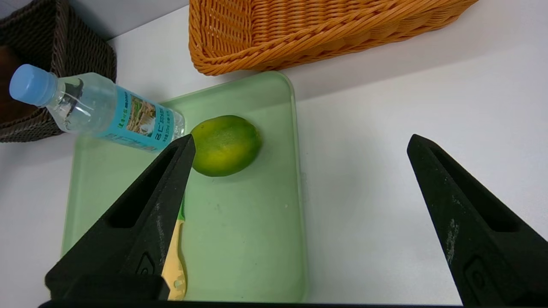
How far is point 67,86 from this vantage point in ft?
0.82

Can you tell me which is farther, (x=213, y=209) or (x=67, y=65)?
(x=67, y=65)

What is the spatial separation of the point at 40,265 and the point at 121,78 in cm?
32.1

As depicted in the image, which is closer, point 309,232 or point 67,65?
point 309,232

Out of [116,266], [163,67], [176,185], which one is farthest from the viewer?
[163,67]

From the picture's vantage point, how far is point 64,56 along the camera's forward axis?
366 mm

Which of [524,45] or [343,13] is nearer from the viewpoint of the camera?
[524,45]

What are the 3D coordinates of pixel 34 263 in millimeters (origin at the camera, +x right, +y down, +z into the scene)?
(-382, 168, 436)

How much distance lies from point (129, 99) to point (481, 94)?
35.4 cm

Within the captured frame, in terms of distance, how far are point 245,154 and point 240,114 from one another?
8.0 centimetres

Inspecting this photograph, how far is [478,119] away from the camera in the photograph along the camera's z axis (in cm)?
25.6

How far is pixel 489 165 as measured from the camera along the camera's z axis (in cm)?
24.3

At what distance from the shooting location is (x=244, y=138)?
289 mm

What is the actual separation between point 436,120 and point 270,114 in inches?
6.98

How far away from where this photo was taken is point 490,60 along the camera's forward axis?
10.47 inches

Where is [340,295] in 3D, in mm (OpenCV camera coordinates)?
(60, 129, 260)

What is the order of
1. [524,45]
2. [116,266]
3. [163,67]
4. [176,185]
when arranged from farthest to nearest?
[163,67] > [524,45] > [176,185] > [116,266]

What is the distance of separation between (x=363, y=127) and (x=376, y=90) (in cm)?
4.4

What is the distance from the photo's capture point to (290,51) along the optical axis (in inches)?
9.66

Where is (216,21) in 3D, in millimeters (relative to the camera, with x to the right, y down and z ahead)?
(-68, -155, 316)

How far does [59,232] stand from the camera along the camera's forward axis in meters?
0.43

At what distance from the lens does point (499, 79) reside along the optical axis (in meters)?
0.26

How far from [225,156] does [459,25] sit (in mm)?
277
